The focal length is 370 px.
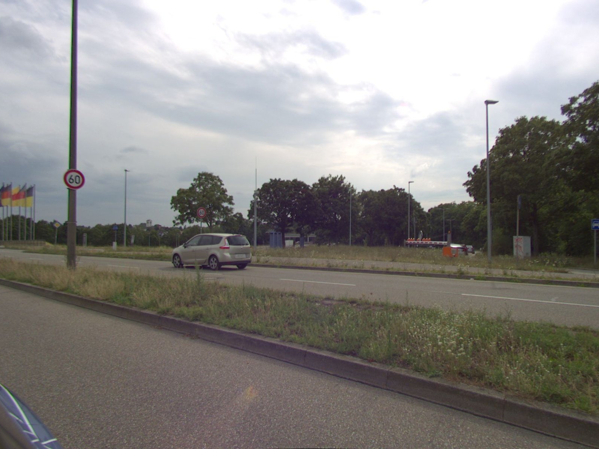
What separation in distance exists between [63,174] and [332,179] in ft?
169

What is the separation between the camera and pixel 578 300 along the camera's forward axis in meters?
7.57

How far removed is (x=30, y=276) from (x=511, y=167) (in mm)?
33458

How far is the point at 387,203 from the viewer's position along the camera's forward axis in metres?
49.5

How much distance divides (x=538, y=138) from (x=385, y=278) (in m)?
27.4

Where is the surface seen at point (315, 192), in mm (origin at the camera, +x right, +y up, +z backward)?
(2541, 4704, -57285)

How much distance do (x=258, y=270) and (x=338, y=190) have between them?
48.6 meters

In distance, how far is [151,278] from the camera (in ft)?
32.1

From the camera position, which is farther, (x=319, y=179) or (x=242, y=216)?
(x=319, y=179)

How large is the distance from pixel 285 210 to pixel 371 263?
36.5 m

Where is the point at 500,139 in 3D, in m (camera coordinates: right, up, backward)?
(18.65, 7.65, -33.89)

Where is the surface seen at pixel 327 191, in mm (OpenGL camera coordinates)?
(4713, 5235, -61614)

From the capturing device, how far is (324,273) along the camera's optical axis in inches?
559

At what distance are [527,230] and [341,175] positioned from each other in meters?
28.8

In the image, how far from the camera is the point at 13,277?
10.9m

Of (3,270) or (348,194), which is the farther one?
(348,194)

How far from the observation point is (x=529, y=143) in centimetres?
3108

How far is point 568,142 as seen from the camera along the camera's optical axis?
27358mm

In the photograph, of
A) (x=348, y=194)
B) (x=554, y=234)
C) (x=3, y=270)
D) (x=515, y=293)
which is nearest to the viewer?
(x=515, y=293)

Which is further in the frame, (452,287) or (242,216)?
(242,216)

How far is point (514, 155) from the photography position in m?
36.8

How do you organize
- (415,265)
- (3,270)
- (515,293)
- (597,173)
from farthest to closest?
(597,173)
(415,265)
(3,270)
(515,293)

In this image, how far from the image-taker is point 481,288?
9714 millimetres
